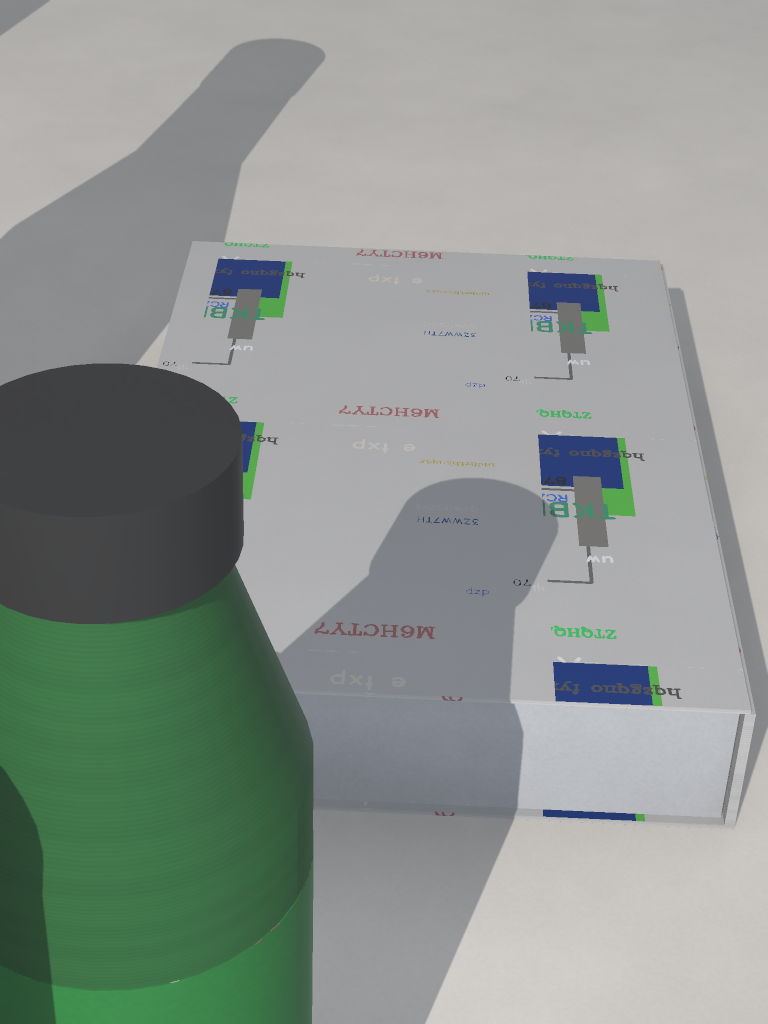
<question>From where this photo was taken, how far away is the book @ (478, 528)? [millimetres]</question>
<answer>Around 375 mm.</answer>
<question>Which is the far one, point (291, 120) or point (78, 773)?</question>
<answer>Point (291, 120).</answer>
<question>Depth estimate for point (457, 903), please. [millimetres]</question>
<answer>Around 328 mm.</answer>
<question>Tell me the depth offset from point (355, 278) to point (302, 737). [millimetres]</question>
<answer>Around -260 mm.</answer>
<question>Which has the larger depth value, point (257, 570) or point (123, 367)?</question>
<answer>Point (257, 570).</answer>
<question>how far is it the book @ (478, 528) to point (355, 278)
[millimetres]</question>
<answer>Around 116 mm.</answer>
